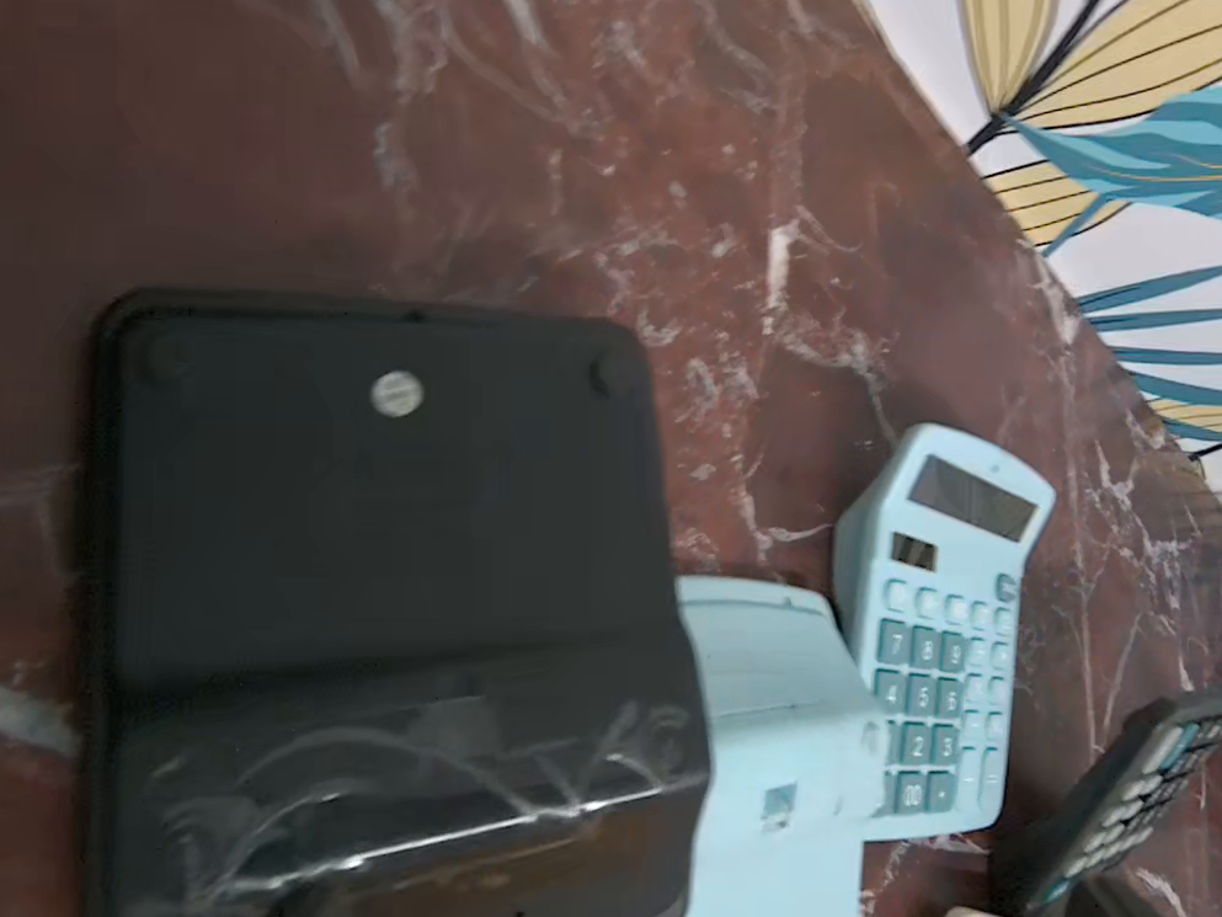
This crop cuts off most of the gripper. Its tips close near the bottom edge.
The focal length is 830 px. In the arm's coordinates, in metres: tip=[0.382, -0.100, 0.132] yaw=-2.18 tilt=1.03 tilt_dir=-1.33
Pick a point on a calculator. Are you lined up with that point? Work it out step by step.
Calculator: pixel (942, 528)
Going straight down, the gripper lands at: (364, 820)
Error right in the image ≈ 0.237 m
Error up in the image ≈ 0.074 m
Image right, in the arm's axes = (cos(yaw), sin(yaw)) = (cos(-2.18), sin(-2.18)) = (-0.572, -0.820)
Image up, in the arm's axes = (-sin(yaw), cos(yaw)) = (0.820, -0.572)
Move = error right * image right + error up * image up = 0.237 * (-0.572, -0.820) + 0.074 * (0.820, -0.572) = (-0.075, -0.237) m
Target = tip + move = (0.382, -0.100) + (-0.075, -0.237) = (0.307, -0.337) m
Length of the move = sqrt((-0.075)^2 + (-0.237)^2) = 0.249 m
Lined up (within 0.02 m)? 0.249 >= 0.02, so no
